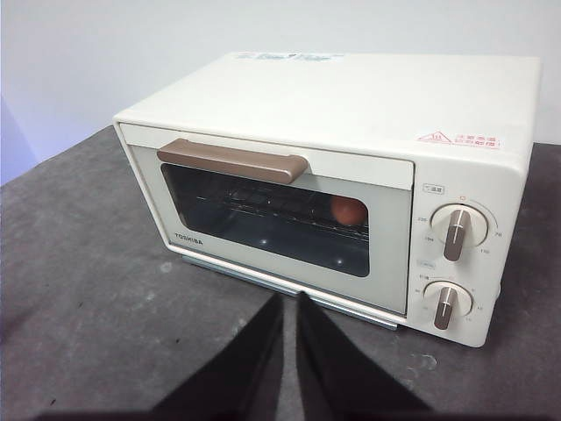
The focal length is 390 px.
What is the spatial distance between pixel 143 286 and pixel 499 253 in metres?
0.388

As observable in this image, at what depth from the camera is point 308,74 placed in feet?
1.360

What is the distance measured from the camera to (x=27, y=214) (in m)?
0.652

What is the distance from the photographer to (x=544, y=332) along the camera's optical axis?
1.199 ft

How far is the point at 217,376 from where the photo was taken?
0.247 ft

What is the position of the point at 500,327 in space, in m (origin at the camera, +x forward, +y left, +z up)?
(0.376, -0.201, -0.112)

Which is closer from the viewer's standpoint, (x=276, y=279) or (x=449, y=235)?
(x=449, y=235)

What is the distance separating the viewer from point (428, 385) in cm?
34.0

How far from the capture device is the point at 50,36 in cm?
92.4

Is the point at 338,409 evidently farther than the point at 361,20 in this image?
No

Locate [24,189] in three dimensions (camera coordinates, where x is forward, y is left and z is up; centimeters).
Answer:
(72.4, 48.0, 3.5)

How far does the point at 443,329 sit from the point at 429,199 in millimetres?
110

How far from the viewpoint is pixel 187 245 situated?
0.471 m

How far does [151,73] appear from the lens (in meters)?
0.881

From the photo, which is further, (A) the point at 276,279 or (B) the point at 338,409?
(A) the point at 276,279

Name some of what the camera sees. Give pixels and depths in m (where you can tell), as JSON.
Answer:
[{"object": "oven", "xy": [333, 175], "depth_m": 0.299}, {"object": "egg", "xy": [349, 210]}]

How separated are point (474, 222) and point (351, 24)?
49.7 centimetres

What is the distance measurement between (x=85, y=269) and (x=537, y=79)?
54.5 cm
